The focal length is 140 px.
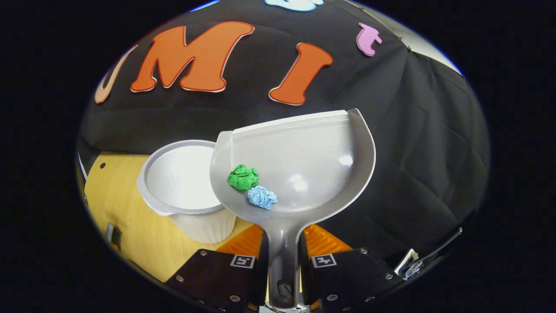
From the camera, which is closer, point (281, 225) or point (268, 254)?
point (268, 254)

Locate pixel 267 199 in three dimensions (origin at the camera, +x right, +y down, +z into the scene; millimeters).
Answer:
(-13, 51, 154)

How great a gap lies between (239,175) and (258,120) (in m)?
0.321

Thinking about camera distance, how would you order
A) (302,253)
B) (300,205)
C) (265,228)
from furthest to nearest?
(300,205), (265,228), (302,253)

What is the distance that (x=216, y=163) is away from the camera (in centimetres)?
16.5

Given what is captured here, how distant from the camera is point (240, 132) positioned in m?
0.193

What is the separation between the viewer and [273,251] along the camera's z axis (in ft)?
0.294

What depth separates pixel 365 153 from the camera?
13.3cm

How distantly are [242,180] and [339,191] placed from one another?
116 millimetres

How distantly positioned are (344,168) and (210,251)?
15.9cm

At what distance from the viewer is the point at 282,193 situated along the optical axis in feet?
0.526

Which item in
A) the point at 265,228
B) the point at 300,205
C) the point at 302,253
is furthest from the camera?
the point at 300,205

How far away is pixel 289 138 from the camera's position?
0.174 meters

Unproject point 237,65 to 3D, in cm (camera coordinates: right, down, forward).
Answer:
(-11.0, -28.6, 27.8)

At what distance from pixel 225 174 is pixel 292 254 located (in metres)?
0.131

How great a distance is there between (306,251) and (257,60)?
436mm

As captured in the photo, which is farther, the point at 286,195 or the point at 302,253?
the point at 286,195

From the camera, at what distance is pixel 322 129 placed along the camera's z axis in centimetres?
16.4

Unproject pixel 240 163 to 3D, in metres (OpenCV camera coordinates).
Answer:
(-0.053, 0.005, 0.185)

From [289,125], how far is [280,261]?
0.556ft

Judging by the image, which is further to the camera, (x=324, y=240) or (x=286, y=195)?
(x=286, y=195)

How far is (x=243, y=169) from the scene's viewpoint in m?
0.173

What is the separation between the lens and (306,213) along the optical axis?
0.449ft
